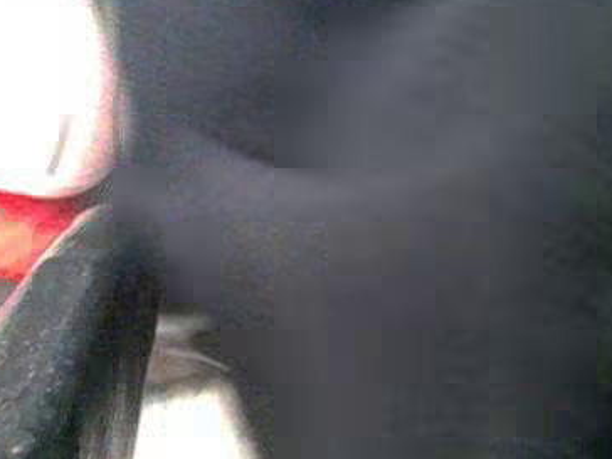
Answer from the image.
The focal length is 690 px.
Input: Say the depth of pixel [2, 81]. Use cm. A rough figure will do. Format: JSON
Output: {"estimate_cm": 66}
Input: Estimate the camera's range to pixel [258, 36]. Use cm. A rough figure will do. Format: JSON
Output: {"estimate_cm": 7}
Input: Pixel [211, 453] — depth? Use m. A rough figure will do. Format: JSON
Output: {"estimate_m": 0.99}
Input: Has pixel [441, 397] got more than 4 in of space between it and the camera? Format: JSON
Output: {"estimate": false}
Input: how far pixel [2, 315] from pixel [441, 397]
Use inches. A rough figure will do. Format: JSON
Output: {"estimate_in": 2}
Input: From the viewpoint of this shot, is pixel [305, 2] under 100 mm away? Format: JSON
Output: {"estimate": true}
